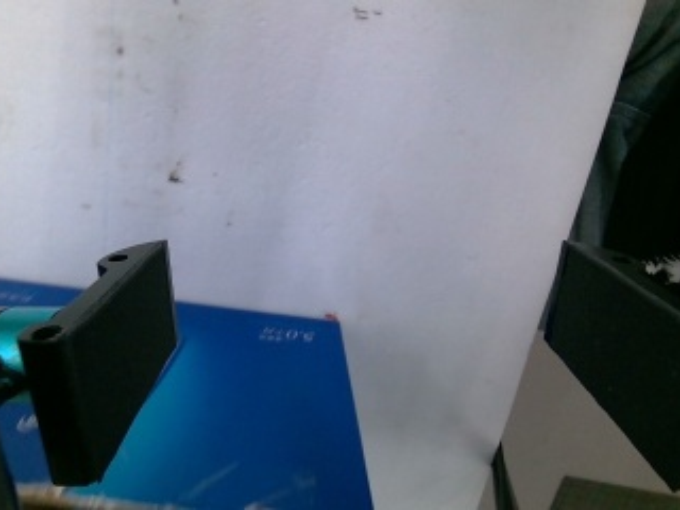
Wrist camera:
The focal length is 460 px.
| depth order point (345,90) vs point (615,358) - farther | Point (345,90). |
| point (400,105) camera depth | 0.279 meters. |
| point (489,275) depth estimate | 0.318 meters. |
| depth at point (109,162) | 0.272 meters. |
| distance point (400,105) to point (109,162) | 0.179 meters. |
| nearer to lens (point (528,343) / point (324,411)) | Point (324,411). |
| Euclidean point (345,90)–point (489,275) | 0.155 meters. |
